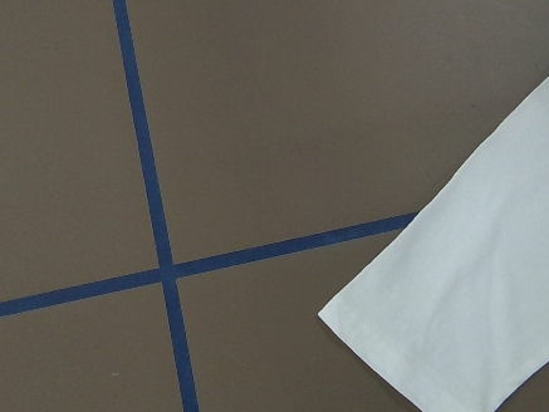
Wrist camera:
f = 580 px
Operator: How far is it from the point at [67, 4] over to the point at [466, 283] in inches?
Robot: Around 14.8 in
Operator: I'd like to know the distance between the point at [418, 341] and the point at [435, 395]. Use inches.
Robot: Around 1.5 in
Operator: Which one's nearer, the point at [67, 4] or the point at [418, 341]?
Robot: The point at [418, 341]
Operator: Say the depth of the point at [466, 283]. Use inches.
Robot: Around 16.4 in
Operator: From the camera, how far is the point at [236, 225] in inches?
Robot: Around 16.8 in
